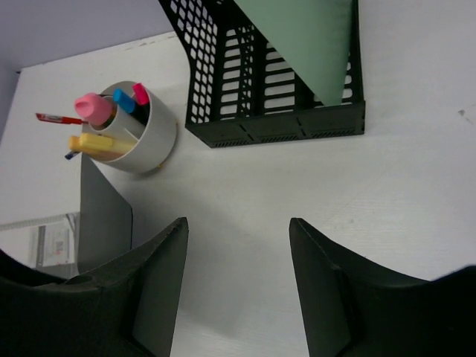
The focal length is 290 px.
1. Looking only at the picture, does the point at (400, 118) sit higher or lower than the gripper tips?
higher
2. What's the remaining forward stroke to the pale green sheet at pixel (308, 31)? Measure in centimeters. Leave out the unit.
28.0
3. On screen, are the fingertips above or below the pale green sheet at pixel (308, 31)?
below
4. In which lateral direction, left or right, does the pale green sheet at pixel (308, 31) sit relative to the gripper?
right
